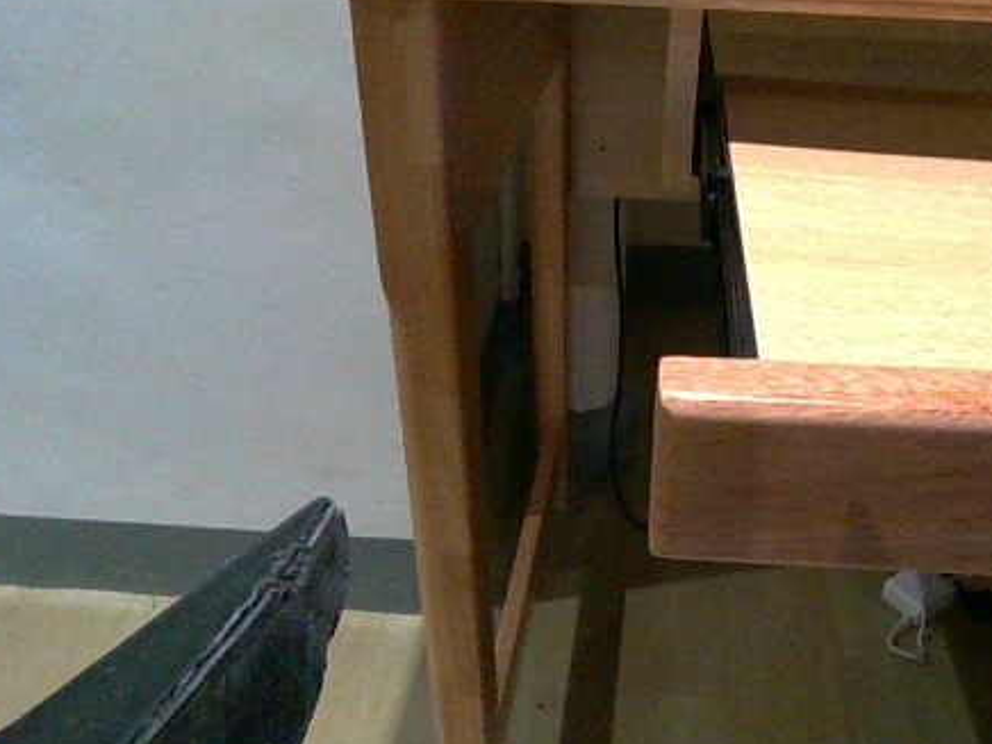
In the left-right direction, how far is the desk leg at x=433, y=431 from the fingers?
Answer:
10.9 centimeters left
How far to go forward till I'm level with the desk leg at x=433, y=431?
Answer:
31.5 centimeters
